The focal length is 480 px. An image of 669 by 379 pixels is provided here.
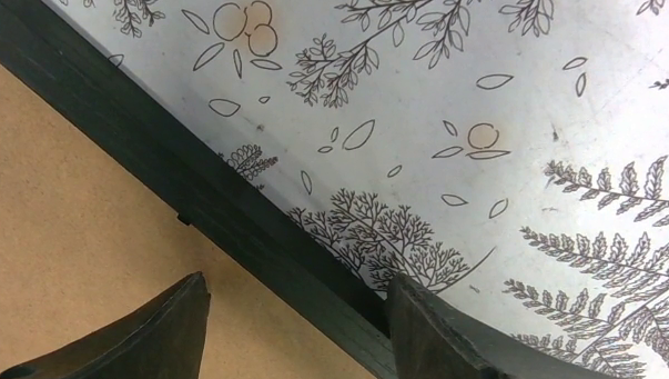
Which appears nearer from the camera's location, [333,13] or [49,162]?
[333,13]

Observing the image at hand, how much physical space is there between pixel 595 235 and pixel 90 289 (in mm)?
167

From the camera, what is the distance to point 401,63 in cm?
12.4

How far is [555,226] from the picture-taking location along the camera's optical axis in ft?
0.45

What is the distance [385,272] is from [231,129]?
0.211 feet

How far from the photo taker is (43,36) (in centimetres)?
13.0

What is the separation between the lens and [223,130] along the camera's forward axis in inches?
5.45

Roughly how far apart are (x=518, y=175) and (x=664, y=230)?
4.1 cm

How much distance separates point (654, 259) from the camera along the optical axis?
0.14m

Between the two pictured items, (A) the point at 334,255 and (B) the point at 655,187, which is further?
(A) the point at 334,255

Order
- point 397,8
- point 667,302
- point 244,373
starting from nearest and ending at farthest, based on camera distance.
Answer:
point 397,8
point 667,302
point 244,373

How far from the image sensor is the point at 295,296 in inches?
5.97

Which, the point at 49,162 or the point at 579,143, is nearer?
the point at 579,143

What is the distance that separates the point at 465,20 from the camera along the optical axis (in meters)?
0.12

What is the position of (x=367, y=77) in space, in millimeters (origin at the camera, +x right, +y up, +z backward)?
(8, 29, -127)

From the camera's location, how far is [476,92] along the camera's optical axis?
0.409ft

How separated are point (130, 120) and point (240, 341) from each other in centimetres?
8.4

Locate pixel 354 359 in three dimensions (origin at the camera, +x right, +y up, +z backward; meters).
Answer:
(0.007, -0.059, -0.163)

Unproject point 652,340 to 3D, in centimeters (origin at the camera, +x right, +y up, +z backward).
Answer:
(9.5, -4.5, -14.7)

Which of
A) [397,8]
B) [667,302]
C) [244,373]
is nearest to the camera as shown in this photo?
[397,8]

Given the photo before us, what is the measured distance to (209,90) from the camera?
0.13m

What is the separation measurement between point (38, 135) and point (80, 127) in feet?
0.07

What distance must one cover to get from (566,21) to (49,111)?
0.14 meters
